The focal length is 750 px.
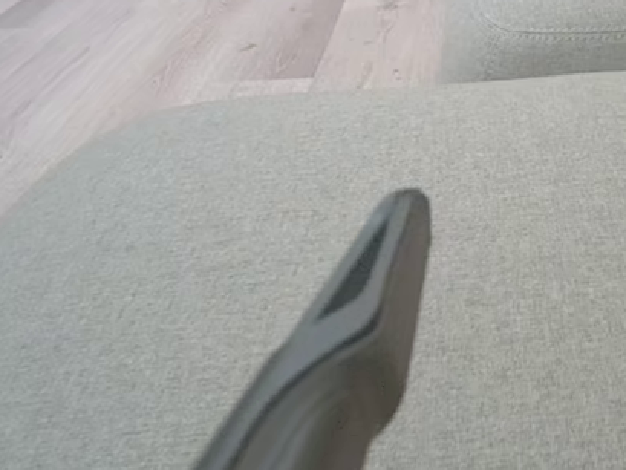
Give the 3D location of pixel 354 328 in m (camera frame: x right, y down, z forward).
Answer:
(0.005, 0.010, 0.082)

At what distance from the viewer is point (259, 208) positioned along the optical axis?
1.267ft

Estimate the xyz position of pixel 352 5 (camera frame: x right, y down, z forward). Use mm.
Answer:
(77, -491, 1626)

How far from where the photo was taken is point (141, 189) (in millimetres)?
436

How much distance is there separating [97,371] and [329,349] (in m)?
0.259

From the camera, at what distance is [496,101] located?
438 mm

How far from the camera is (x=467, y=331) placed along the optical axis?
284 millimetres

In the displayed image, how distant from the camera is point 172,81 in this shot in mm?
1436

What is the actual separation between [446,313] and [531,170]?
104 mm

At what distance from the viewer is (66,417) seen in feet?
1.017

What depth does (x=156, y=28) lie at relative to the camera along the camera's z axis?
5.441 feet

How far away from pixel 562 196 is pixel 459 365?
0.349 ft

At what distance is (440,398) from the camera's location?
0.265 meters

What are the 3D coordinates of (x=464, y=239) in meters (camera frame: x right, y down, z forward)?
(0.064, 0.003, 0.326)

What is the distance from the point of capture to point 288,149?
43.3cm

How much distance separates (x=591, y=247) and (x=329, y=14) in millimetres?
1379

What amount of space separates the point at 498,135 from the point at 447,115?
1.73 inches
